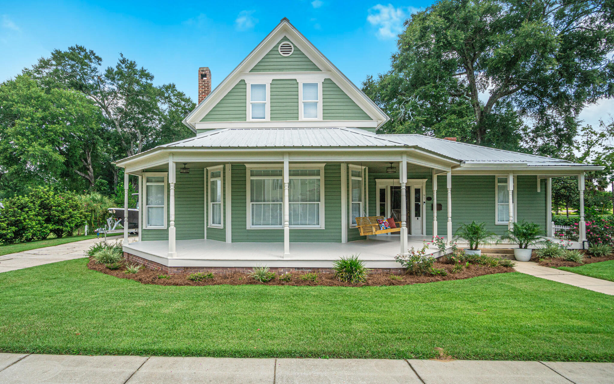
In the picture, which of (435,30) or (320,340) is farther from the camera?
(435,30)

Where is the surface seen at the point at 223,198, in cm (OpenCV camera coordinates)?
(-272, 21, 935)

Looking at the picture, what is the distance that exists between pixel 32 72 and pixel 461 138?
3586cm

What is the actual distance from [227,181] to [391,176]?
20.5ft

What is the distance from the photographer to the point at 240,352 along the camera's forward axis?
3.35m

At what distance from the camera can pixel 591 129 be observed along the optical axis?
18.8 metres

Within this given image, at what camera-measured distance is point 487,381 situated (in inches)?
113

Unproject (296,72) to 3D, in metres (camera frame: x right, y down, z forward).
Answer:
(-0.38, -4.33, 10.38)

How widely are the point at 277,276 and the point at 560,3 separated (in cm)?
2505

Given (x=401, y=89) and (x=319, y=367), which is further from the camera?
(x=401, y=89)

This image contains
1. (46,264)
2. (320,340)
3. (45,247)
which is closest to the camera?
(320,340)

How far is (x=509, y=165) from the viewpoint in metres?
9.73

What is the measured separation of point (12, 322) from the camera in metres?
4.23

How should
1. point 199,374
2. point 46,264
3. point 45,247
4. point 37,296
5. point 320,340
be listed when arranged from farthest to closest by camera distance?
point 45,247 > point 46,264 > point 37,296 > point 320,340 > point 199,374

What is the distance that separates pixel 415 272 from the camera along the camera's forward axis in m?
6.67

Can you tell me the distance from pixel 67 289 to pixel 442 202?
38.5 feet

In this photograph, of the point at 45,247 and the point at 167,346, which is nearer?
the point at 167,346

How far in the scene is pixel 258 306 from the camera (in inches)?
191

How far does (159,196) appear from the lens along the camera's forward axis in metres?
10.4

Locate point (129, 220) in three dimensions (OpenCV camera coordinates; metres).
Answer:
(-10.29, 1.64, 16.59)

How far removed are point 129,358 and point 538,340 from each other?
5019 millimetres

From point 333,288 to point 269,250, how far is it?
2.56 metres

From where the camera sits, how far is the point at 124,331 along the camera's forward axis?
3.89m
